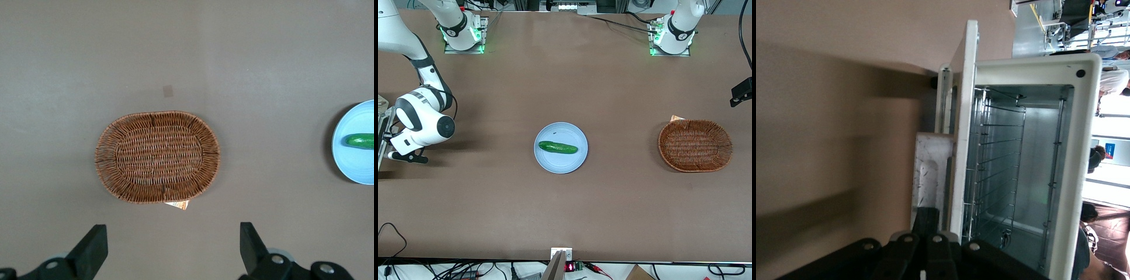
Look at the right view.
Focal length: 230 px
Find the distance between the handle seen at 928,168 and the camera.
6.3 in.
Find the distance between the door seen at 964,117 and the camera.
5.6 in.
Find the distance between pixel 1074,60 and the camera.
8.3 in.
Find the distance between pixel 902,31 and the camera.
10.8 in.
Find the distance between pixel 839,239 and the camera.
9.1 in.
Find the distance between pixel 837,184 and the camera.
8.8 in.
